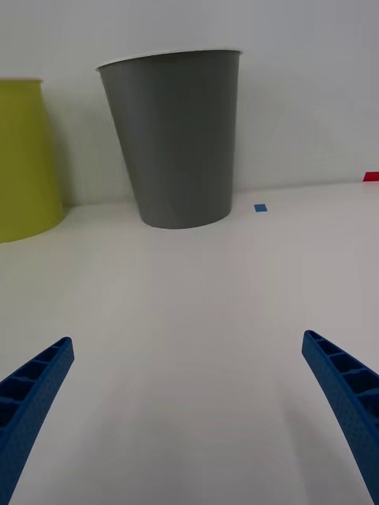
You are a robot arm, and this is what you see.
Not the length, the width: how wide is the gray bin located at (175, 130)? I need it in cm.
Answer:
approximately 16.7 centimetres
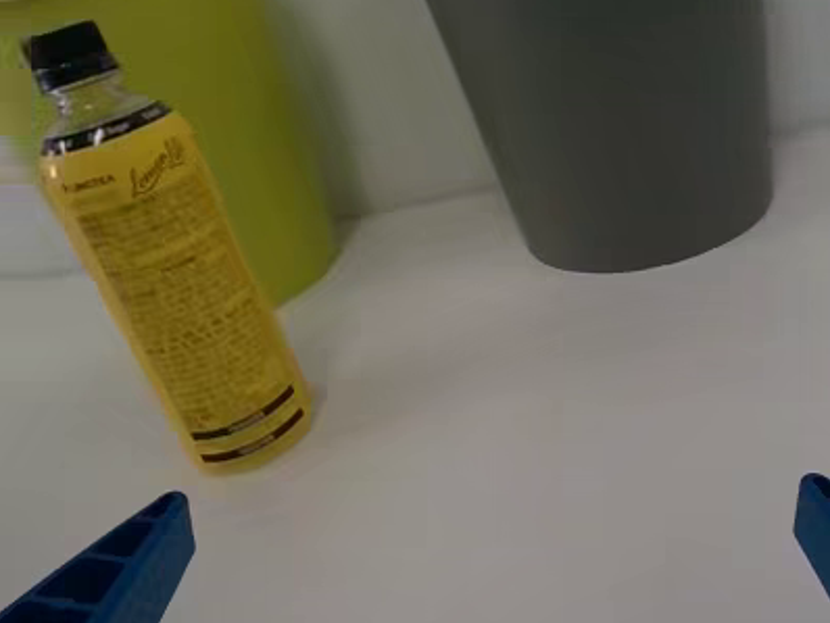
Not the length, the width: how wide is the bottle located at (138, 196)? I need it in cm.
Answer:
approximately 5.7 centimetres
